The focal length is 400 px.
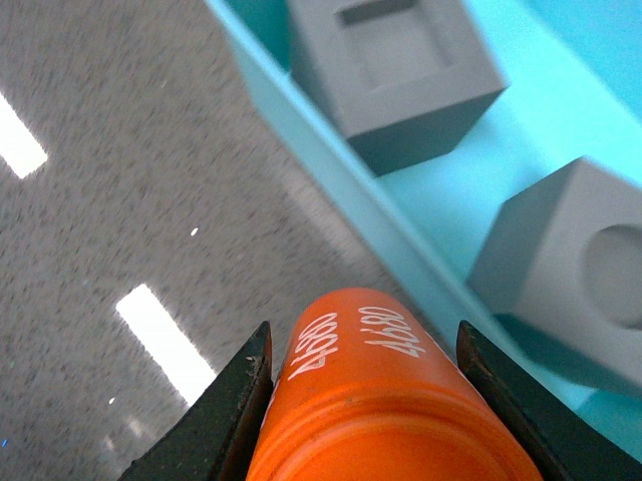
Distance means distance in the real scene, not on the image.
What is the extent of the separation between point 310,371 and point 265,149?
22.0cm

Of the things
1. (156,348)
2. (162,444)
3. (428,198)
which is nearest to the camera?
(162,444)

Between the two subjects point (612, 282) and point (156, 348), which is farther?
point (156, 348)

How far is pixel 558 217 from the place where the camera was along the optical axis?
7.24 inches

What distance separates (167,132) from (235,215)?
0.075m

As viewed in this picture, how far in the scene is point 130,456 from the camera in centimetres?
23.0

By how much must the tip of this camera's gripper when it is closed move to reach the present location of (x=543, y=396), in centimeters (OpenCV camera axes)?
(3.3, 0.5, -2.8)

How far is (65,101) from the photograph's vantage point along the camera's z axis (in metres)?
0.270

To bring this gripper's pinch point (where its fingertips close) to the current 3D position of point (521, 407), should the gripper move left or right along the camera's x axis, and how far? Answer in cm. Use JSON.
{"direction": "right", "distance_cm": 2.8}

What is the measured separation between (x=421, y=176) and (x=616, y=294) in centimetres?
12.9

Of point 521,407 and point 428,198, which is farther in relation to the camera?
point 428,198

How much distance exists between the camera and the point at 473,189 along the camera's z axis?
0.874 ft

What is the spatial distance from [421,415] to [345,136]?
152 millimetres

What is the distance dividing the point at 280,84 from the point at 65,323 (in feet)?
0.638

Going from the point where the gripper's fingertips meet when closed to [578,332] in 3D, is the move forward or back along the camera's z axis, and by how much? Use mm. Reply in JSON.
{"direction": "forward", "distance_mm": 72}

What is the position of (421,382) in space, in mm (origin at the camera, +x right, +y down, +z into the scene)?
(15, 21, 61)

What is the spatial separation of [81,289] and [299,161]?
160 millimetres

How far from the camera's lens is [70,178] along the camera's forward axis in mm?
260

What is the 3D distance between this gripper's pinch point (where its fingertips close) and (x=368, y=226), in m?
0.132

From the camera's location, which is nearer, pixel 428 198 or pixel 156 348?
pixel 156 348

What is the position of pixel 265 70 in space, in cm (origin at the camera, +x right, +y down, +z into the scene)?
(-2.6, -8.0, 18.1)

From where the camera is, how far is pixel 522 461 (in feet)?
0.195

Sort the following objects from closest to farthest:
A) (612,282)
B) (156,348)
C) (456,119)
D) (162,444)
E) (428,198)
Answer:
1. (162,444)
2. (612,282)
3. (456,119)
4. (156,348)
5. (428,198)

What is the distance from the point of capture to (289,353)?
92 mm

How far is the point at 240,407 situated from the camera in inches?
2.76

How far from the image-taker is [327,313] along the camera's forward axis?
10.0 cm

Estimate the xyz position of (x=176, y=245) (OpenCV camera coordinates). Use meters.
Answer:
(-0.093, 0.000, 0.254)
